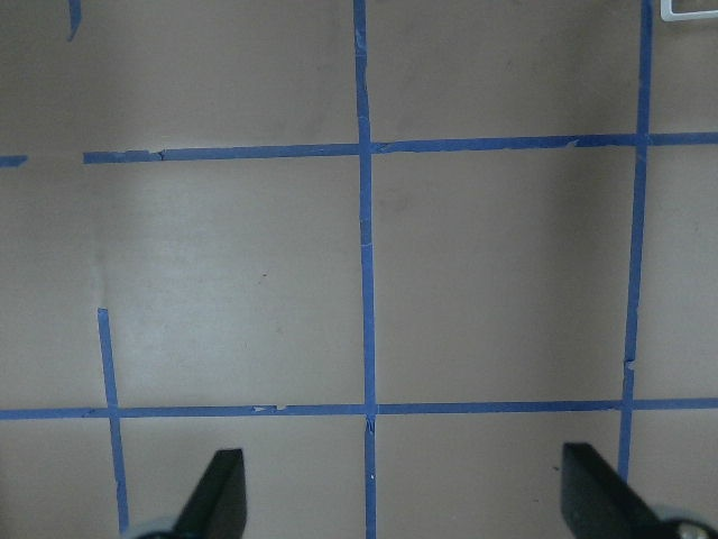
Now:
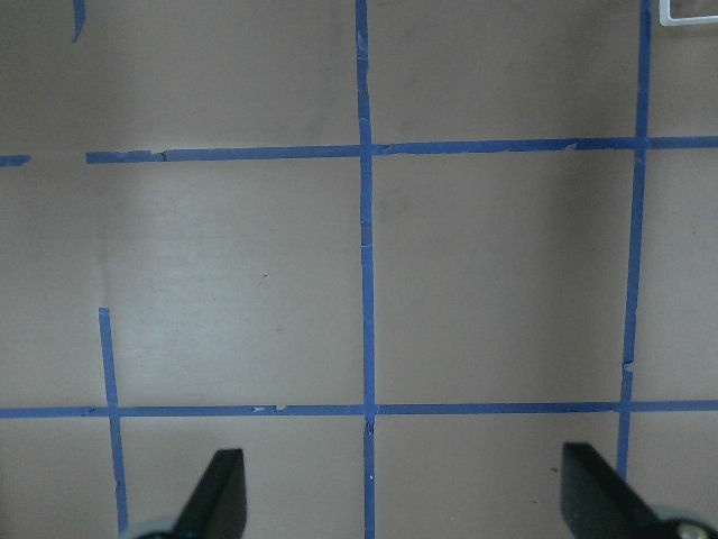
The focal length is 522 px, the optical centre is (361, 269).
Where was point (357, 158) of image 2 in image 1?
[356, 157]
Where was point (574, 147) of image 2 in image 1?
[575, 144]
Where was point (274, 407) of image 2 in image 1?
[274, 407]
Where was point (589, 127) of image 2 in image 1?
[590, 124]
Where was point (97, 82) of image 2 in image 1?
[93, 82]
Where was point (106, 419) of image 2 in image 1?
[106, 420]
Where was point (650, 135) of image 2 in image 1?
[651, 131]
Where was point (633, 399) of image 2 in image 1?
[634, 397]
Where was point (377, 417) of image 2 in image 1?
[378, 416]
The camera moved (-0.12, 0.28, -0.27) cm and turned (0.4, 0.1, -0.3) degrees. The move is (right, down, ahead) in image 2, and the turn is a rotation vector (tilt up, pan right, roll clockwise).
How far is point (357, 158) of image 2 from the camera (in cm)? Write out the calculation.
Same point in image 1: (356, 157)
Lens distortion: small
With the camera's turn undone = (356, 157) rotated by (-0.4, -0.1, 0.3) degrees = (356, 161)
Disparity in y = 161 - 158 = 3 px, too small to triangulate
Estimated depth ≈ 46.0 cm
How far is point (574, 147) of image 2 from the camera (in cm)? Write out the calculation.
Same point in image 1: (575, 144)
Lens distortion: small
With the camera's turn undone = (575, 144) rotated by (-0.4, -0.1, 0.3) degrees = (574, 149)
Disparity in y = 149 - 147 = 2 px, too small to triangulate
Estimated depth ≈ 45.3 cm
